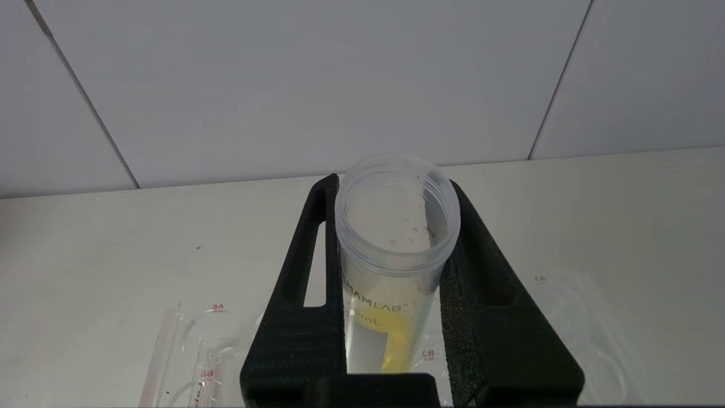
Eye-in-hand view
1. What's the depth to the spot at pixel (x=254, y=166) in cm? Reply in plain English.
It's roughly 38.0 centimeters from the lens.
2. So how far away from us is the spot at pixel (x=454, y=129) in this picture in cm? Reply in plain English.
Close to 37.6 centimeters.
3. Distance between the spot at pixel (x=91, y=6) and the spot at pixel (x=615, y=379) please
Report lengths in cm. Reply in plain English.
Roughly 43.8 centimeters in a straight line.
